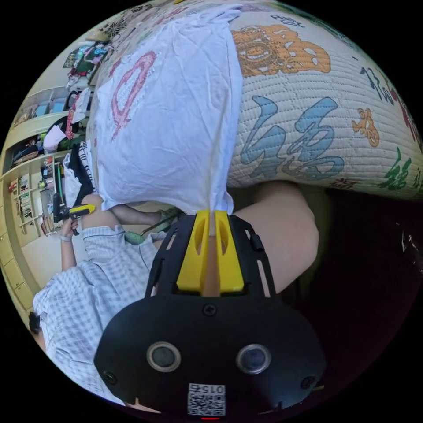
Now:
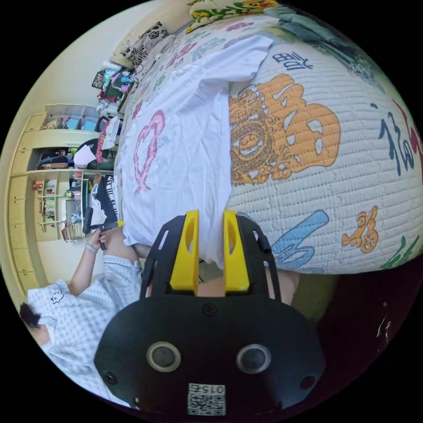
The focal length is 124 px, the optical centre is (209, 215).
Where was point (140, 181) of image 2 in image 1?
[120, 121]
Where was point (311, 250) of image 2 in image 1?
[331, 131]
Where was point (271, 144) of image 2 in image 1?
[276, 54]
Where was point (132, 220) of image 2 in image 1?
[109, 172]
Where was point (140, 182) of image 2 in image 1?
[120, 121]
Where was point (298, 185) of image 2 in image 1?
[305, 78]
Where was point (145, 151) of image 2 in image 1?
[128, 89]
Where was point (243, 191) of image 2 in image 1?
[256, 80]
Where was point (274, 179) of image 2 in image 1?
[284, 72]
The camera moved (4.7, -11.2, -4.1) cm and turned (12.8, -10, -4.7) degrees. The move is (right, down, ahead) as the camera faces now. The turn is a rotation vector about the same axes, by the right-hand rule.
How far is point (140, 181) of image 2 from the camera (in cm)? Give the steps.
Same point in image 1: (120, 121)
Lens distortion: too large to triangulate
Depth ≈ 37.6 cm
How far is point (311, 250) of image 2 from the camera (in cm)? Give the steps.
Same point in image 1: (331, 131)
Lens distortion: too large to triangulate
Depth ≈ 11.3 cm
